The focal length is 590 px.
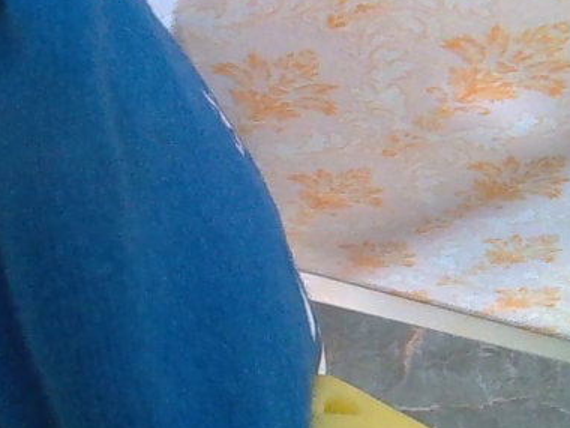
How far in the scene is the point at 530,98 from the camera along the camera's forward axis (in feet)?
0.832

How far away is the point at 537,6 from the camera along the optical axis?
0.685 feet

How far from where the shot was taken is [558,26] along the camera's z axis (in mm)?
216

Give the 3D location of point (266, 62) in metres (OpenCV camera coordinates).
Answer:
(-0.008, -0.063, 0.243)

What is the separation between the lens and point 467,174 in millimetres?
312

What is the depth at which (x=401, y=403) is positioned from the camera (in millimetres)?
425

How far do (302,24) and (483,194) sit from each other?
0.524 feet

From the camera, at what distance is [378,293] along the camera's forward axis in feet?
1.465

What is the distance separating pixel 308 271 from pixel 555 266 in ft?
0.562

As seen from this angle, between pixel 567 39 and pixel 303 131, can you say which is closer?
pixel 567 39

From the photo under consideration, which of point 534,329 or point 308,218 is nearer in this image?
point 308,218

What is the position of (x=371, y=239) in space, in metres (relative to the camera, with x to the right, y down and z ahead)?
(0.056, 0.017, 0.391)

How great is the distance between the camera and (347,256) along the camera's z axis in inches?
16.36

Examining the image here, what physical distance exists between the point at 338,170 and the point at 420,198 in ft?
0.181

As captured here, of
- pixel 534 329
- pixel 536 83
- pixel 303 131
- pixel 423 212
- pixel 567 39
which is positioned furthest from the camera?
pixel 534 329

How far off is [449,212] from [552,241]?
77 millimetres

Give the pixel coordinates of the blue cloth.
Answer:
[53,210]

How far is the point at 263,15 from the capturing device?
220 millimetres
